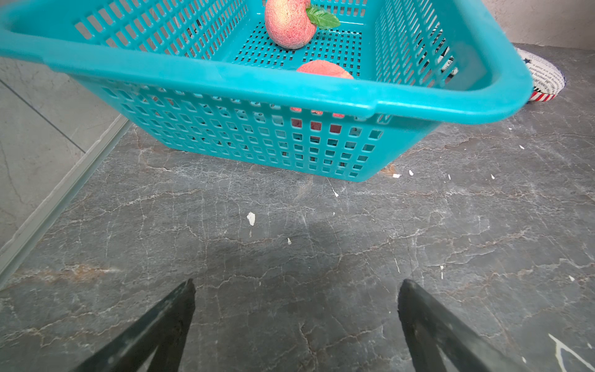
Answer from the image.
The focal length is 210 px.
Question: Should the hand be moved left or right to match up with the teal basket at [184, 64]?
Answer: For the teal basket, it's left.

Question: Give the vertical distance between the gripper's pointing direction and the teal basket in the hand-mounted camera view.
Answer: Go 8.8 cm up.

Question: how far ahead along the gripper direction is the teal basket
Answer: Looks like 3.2 cm.

